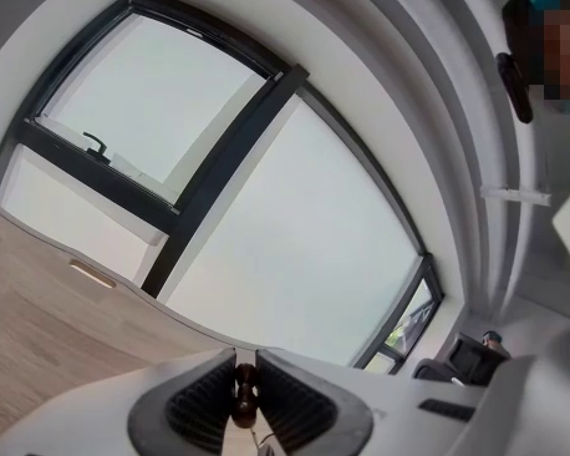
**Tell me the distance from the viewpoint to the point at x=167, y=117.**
~63.3 centimeters

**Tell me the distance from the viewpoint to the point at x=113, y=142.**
~54.2 centimeters

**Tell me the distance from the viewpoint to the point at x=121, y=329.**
~20.1 centimeters

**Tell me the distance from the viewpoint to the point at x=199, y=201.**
~63.8 centimeters

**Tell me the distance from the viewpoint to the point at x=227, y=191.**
~78.0 centimeters

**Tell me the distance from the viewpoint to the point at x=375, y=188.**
~119.5 centimeters

